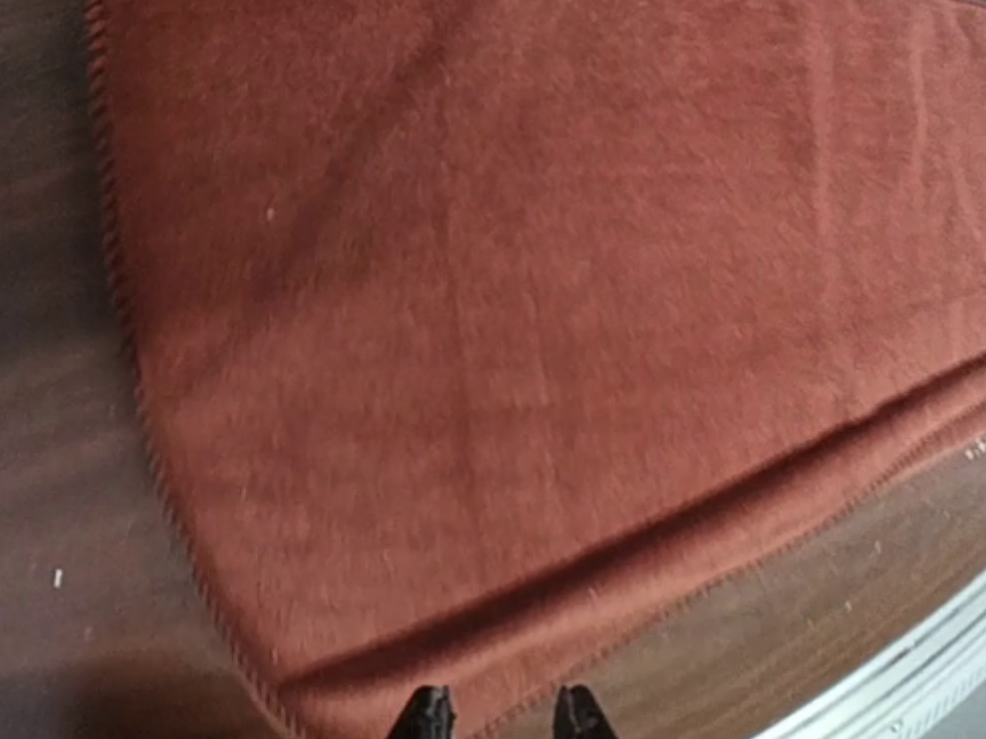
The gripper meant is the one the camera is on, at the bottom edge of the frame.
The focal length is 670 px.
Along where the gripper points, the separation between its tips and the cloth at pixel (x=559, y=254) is 129 millimetres.
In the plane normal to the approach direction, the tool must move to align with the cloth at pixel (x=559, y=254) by 17 millimetres right and 37 millimetres up.
